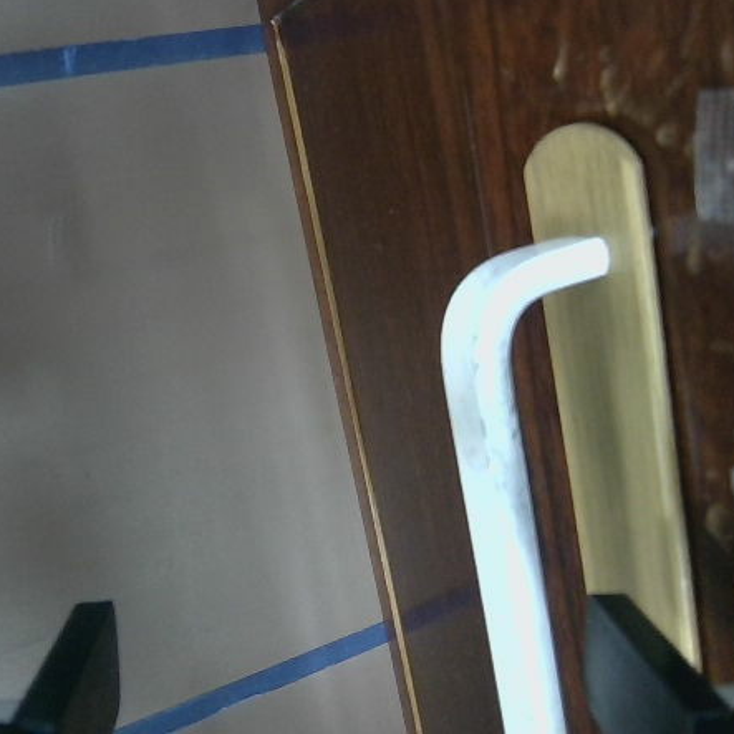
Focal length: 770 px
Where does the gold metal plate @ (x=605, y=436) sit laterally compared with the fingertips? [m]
right: 0.052 m

